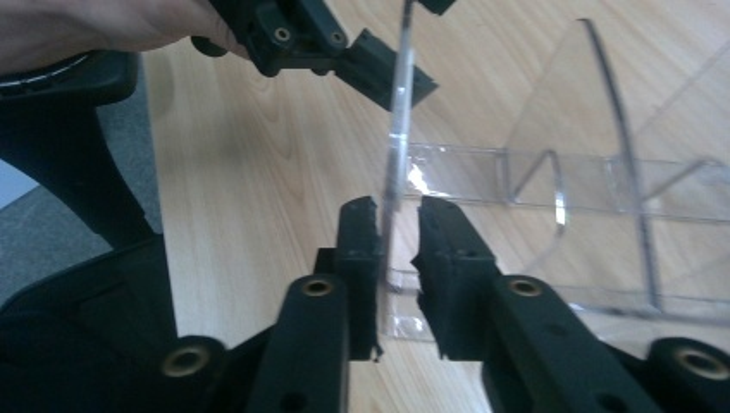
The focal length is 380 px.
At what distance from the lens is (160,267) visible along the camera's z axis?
33.8cm

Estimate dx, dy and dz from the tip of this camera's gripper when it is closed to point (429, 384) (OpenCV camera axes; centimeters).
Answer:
(2.8, 9.5, 9.9)

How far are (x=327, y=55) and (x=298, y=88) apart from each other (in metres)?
0.18

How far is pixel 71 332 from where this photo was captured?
0.31 m

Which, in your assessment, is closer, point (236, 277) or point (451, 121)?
point (236, 277)

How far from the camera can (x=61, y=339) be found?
0.974 feet

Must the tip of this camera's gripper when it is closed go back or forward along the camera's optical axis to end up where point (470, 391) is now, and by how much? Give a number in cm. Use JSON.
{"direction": "forward", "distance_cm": 9.7}

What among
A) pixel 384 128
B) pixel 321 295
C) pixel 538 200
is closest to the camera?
pixel 321 295

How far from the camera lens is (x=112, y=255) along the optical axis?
441mm

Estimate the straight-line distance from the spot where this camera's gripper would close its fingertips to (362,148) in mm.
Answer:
184

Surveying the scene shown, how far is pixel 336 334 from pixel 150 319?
321 millimetres

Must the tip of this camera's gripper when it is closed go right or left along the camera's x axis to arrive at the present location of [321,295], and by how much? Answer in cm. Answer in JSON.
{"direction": "left", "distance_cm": 1.7}

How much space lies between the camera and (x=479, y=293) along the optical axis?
0.08 meters

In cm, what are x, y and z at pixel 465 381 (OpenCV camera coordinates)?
(5.8, 10.0, 21.2)

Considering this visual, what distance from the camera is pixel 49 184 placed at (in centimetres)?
37.4

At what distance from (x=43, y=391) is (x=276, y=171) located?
22.9cm

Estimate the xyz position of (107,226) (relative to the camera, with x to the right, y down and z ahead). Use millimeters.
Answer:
(-309, 25, 447)

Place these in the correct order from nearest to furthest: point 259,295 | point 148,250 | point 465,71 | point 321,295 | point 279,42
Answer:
point 321,295 → point 279,42 → point 259,295 → point 465,71 → point 148,250

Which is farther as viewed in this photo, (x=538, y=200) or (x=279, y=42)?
(x=538, y=200)

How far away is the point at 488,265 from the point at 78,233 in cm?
115.5

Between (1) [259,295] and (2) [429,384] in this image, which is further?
(1) [259,295]

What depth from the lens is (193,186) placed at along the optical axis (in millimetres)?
279

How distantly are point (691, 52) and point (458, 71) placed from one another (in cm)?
20.3

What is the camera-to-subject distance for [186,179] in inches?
11.12

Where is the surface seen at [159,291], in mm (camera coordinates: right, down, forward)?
(-180, 75, 327)

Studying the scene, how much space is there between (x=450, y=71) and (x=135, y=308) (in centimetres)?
34.3

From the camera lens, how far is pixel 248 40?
0.14 meters
